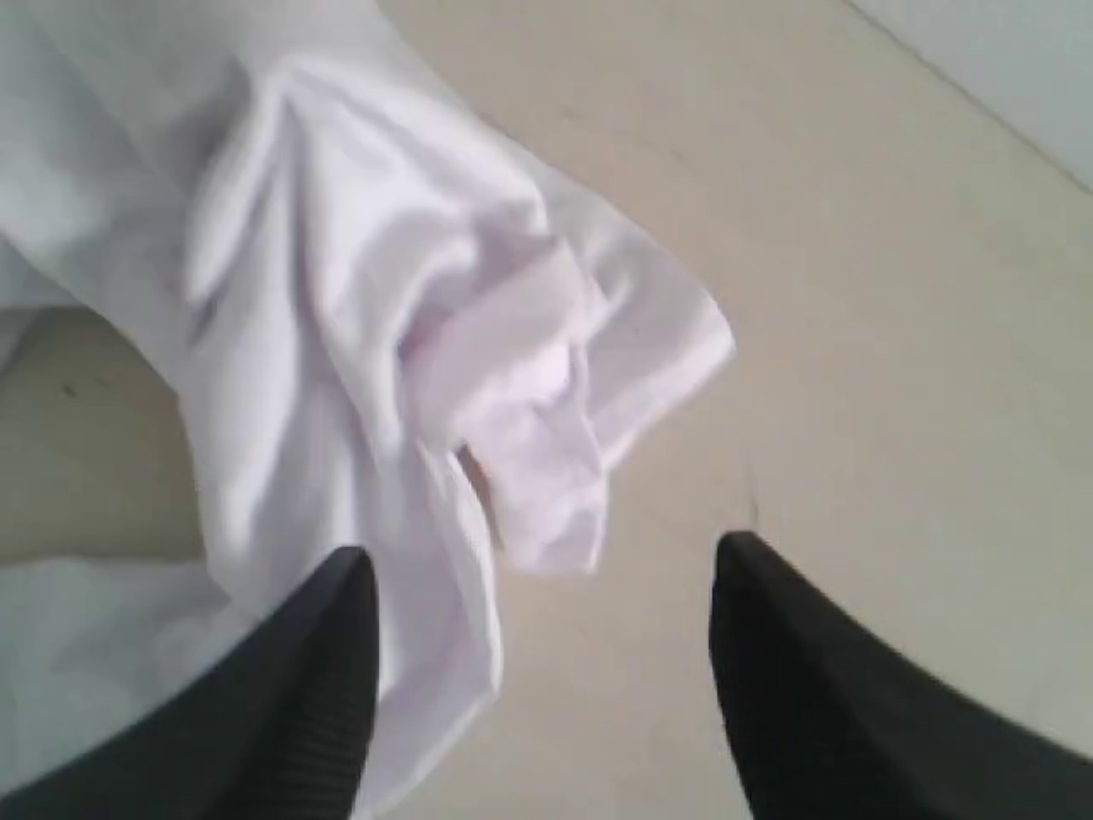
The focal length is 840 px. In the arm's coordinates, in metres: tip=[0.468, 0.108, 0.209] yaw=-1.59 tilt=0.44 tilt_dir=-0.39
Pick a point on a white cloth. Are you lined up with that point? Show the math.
White cloth: pixel (366, 289)
Spot straight below the gripper: (439, 485)
Gap right in the picture ≈ -0.029 m
Gap up in the picture ≈ 0.074 m
Picture right, in the arm's axes = (cos(yaw), sin(yaw)) = (cos(-1.59), sin(-1.59)) = (-0.019, -1.000)
Picture up, in the arm's axes = (-sin(yaw), cos(yaw)) = (1.000, -0.019)
Move = gap right × picture right + gap up × picture up = -0.029 × (-0.019, -1.000) + 0.074 × (1.000, -0.019) = (0.075, 0.028) m
Goal = tip + move = (0.468, 0.108) + (0.075, 0.028) = (0.543, 0.136) m
Distance to move = √(0.075² + 0.028²) = 0.080 m
Lined up (within 0.02 m)? 0.080 ≥ 0.02, so no
